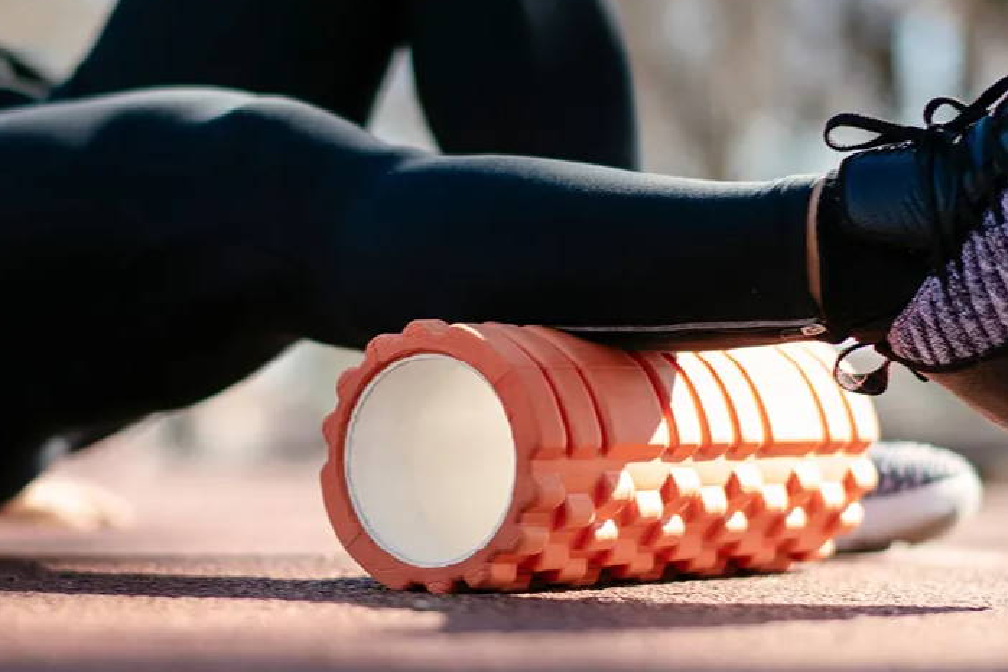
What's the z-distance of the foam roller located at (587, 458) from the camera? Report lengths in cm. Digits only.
124.1

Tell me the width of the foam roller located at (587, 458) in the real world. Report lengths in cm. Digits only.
12.5

